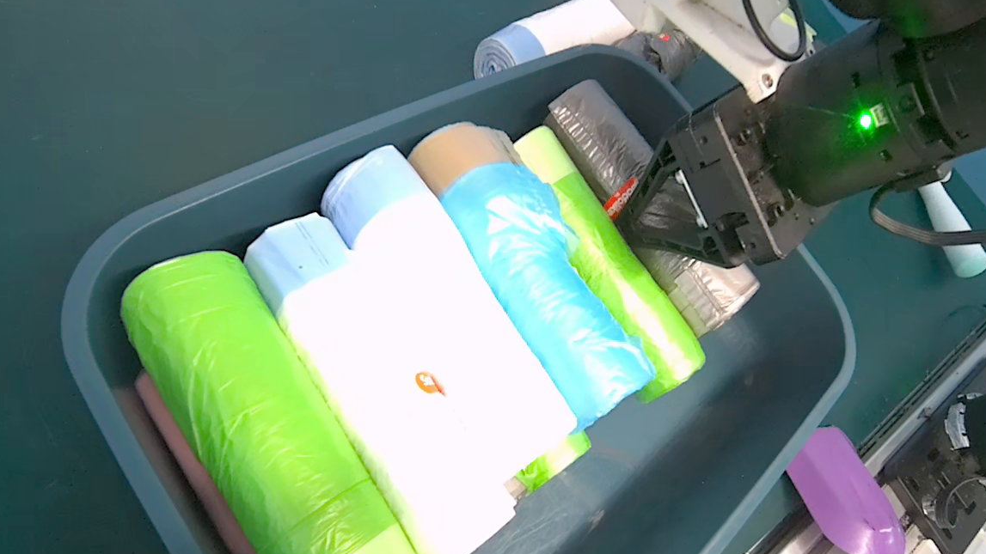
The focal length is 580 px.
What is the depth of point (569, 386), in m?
0.254
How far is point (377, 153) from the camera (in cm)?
26.0
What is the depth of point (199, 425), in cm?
20.0
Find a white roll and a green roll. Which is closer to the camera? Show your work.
White roll: at (327, 292), depth ~ 22.8 cm
Green roll: at (217, 356), depth ~ 20.1 cm
Comparison: 20.1 < 22.8
Closer to the camera: green roll
